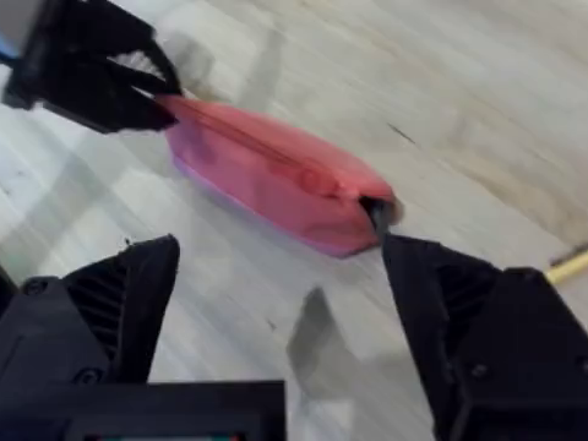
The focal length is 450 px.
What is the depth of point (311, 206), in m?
0.340
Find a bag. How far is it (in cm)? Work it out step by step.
Pixel: (277, 169)
Edges: (167, 110), (377, 226)
Apparent size = sqrt((377 - 167)^2 + (226 - 110)^2) = 240 px
Real size: about 19.6 cm
Depth = focal length * real size / apparent size = 450 * 19.6 / 240 = 36.8 cm
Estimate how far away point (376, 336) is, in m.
0.380
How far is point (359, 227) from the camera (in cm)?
34.5
